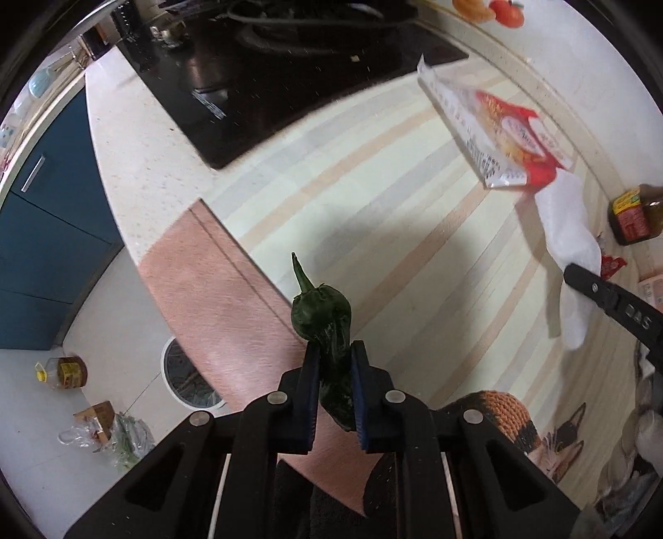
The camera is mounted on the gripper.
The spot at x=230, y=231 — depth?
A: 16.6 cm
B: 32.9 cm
A
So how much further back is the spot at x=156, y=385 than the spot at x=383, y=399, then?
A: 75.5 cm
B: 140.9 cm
A
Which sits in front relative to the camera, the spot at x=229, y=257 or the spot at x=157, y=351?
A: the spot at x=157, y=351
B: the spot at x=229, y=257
B
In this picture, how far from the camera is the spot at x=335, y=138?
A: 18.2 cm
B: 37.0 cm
A
